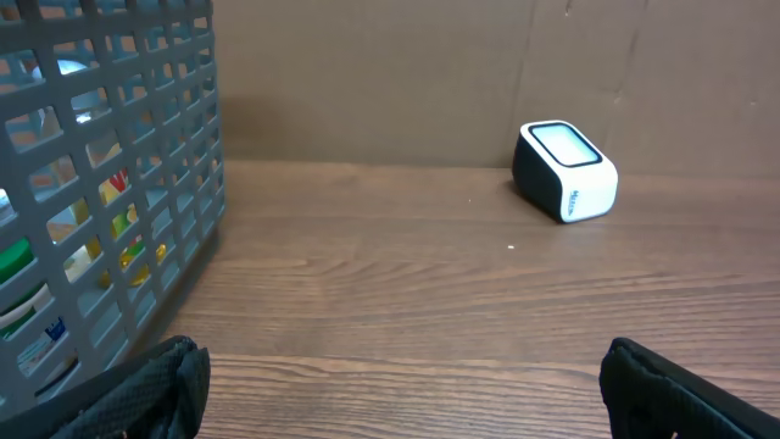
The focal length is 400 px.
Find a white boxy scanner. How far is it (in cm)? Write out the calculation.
Position in the image: (564, 171)
Endpoints: (519, 133), (604, 214)
Size in pixels = √((604 - 519)² + (214 - 133)²) = 117 px
Real size ≈ 14.5 cm
Distance from the camera = focal length × real size / size in pixels = 400 × 14.5 / 117 = 49.6 cm
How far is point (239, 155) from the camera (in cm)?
63.4
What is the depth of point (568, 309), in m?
0.350
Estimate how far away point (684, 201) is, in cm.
53.3
